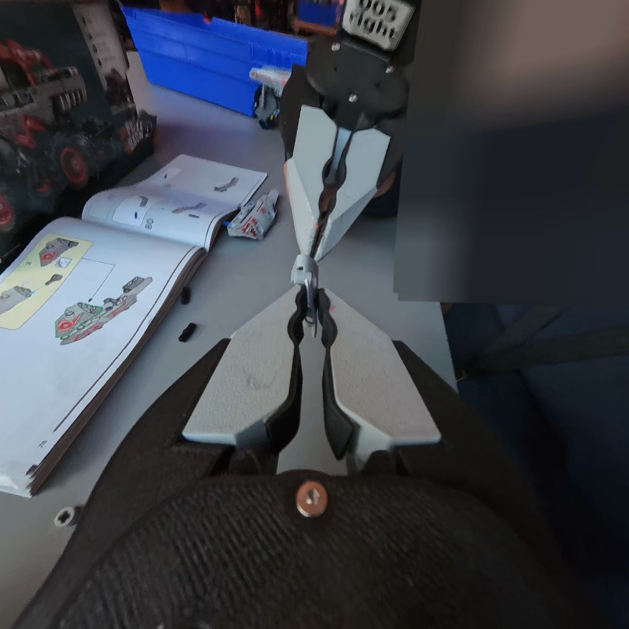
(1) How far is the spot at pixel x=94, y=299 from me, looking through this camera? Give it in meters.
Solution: Around 0.196 m.
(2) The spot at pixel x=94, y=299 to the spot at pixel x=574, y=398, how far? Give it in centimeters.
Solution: 32.9 cm
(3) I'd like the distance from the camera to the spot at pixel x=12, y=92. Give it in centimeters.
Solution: Looks like 19.3 cm.
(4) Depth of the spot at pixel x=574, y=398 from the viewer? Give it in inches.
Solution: Maybe 6.3 in.
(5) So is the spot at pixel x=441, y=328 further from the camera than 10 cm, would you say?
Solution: Yep.
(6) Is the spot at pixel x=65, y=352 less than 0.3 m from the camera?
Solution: Yep.
